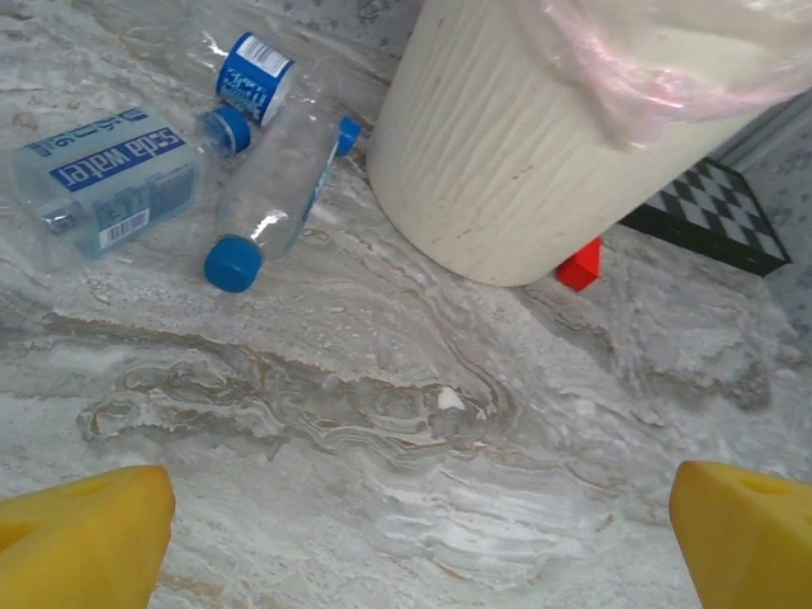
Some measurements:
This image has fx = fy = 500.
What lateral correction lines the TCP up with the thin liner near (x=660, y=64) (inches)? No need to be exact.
5 inches to the right
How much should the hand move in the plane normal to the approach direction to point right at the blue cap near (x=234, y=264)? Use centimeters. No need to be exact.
11 centimeters to the left, 3 centimeters down
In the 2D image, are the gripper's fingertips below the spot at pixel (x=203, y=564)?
No
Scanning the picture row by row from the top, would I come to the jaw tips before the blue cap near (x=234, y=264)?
No
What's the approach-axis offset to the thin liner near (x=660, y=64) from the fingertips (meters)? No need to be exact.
About 0.21 meters
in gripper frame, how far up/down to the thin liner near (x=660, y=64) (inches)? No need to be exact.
3 inches up
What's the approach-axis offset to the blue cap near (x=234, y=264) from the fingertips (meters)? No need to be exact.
About 0.20 meters
